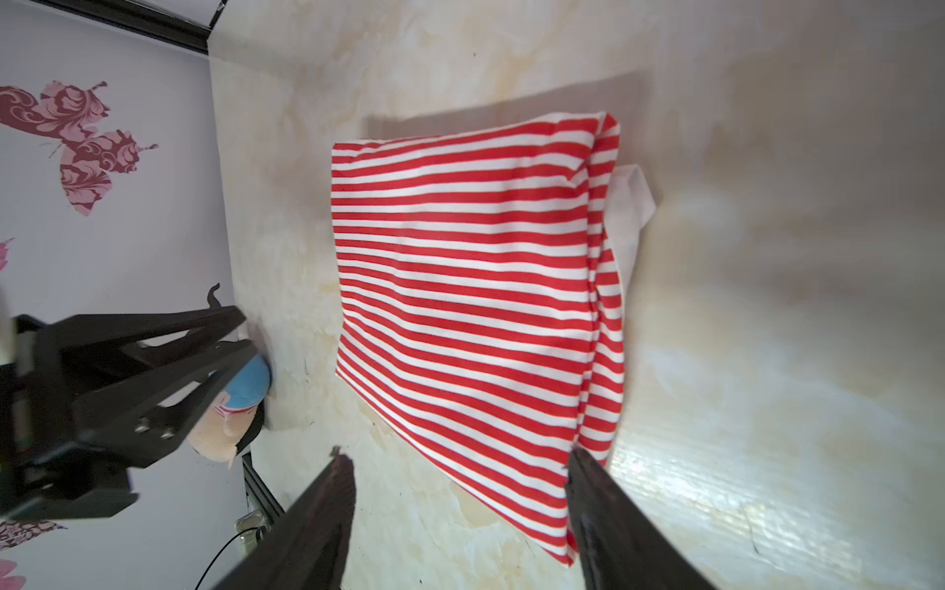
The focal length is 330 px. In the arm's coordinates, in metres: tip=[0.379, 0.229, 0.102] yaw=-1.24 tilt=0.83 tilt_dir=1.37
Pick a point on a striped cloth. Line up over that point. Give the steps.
Striped cloth: pixel (480, 349)
Spot straight below the gripper: (582, 393)
Error right in the image ~ -0.055 m
Error up in the image ~ 0.012 m
Image right, in the arm's axes = (cos(yaw), sin(yaw)) = (cos(-1.24), sin(-1.24)) = (0.325, -0.946)
Image up, in the arm's axes = (-sin(yaw), cos(yaw)) = (0.946, 0.325)
Move = error right * image right + error up * image up = -0.055 * (0.325, -0.946) + 0.012 * (0.946, 0.325) = (-0.007, 0.056) m
New position = tip + move = (0.379, 0.229) + (-0.007, 0.056) = (0.372, 0.285) m
Length of the move = sqrt((-0.007)**2 + 0.056**2) = 0.056 m
Already lined up (within 0.02 m)? 0.056 >= 0.02, so no
